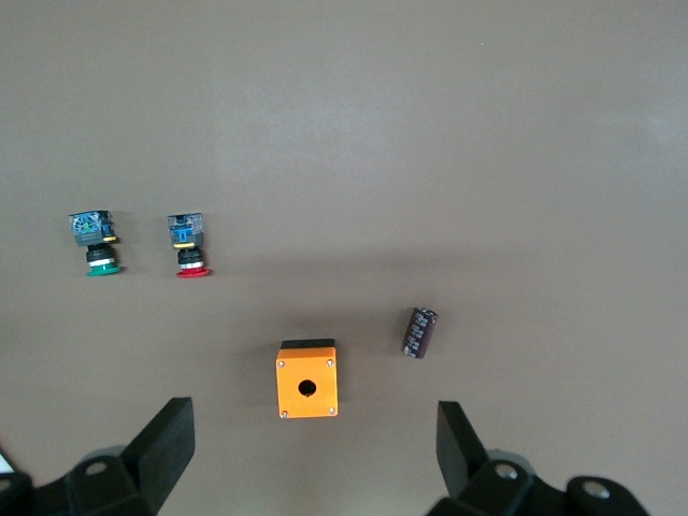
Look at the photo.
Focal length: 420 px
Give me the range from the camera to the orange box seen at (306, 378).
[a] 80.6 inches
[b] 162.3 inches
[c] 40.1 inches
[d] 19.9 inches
d
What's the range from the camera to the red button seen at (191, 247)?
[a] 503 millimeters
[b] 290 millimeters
a
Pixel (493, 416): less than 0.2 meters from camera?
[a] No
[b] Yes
a
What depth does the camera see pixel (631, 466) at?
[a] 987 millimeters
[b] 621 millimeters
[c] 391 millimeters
b
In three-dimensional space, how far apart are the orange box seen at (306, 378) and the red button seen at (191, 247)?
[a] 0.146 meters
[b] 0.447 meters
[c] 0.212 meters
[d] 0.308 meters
c
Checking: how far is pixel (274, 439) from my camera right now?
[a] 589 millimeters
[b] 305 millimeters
a
